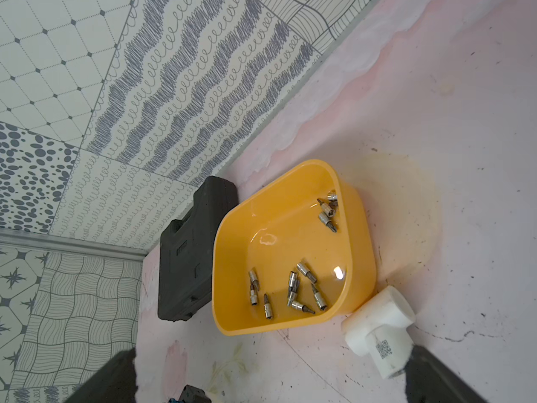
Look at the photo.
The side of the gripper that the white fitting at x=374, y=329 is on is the right.
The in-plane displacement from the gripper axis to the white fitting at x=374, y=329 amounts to 0.094 m to the right and 0.121 m down.
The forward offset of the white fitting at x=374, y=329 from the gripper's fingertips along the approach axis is 0.117 m.
